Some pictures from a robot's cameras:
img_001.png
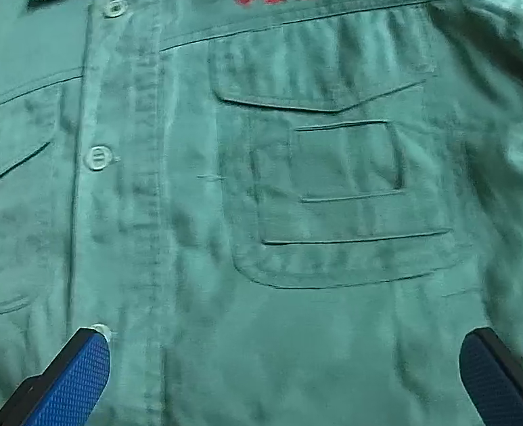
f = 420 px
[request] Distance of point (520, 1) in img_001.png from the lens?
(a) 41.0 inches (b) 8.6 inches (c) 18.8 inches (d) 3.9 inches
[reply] b
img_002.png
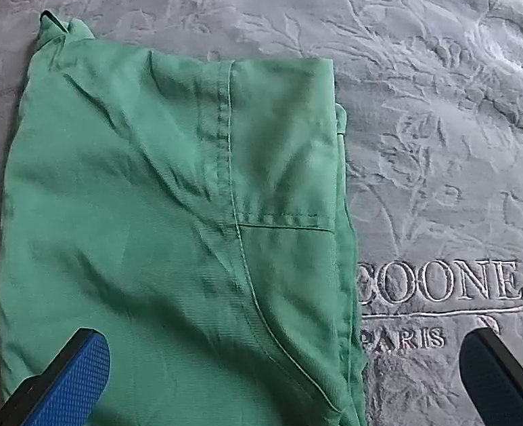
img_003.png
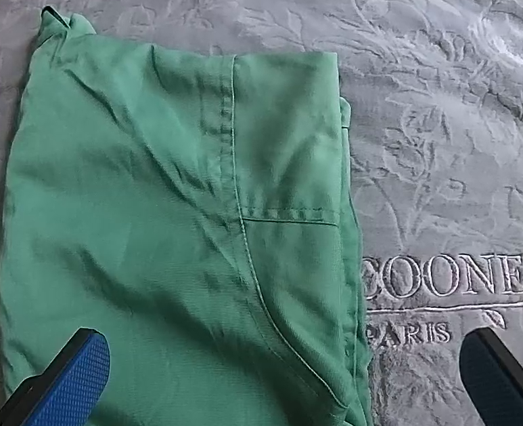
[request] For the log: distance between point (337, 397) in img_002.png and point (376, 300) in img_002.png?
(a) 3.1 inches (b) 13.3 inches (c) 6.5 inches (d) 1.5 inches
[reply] a
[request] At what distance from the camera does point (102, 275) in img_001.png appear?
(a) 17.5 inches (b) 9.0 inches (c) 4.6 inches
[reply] b
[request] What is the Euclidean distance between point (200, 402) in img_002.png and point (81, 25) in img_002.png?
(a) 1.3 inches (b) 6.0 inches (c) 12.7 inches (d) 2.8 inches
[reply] c
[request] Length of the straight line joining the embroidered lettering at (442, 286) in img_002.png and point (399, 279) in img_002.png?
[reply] 1.2 inches
